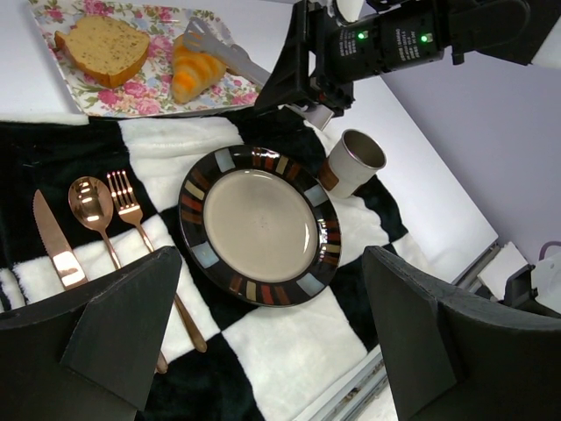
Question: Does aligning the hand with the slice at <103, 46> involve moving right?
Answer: no

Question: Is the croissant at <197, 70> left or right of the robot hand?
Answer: left

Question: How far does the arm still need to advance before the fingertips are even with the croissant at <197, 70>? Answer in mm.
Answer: roughly 380 mm

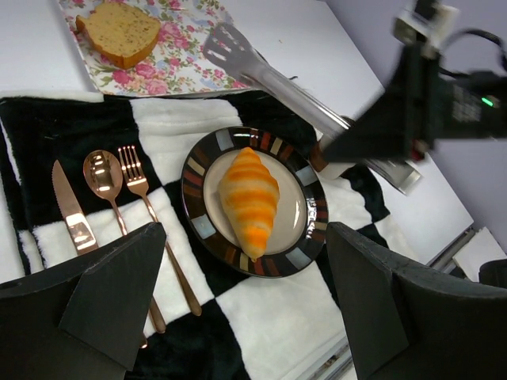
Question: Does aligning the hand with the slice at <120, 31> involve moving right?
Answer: no

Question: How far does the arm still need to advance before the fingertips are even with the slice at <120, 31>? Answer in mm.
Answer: roughly 373 mm

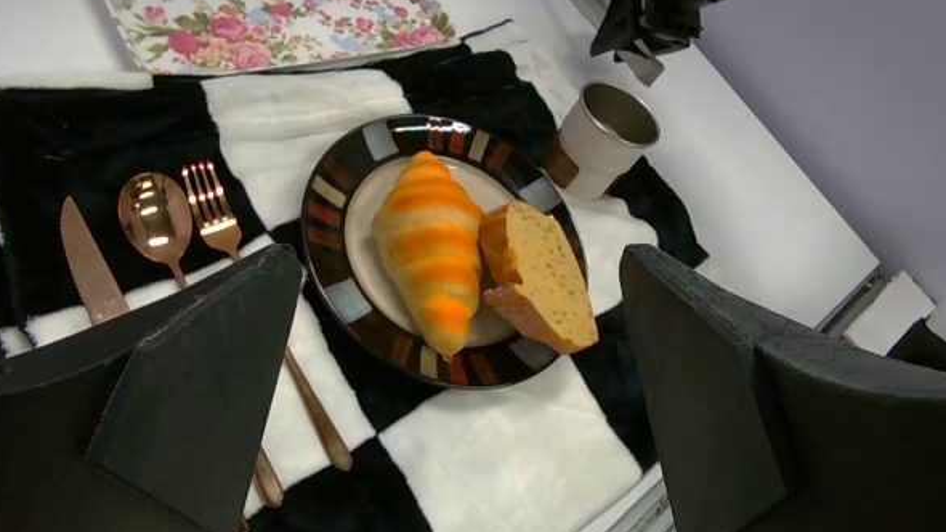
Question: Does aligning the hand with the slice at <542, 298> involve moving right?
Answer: yes

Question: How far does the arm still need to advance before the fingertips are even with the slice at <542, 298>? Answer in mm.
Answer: roughly 118 mm

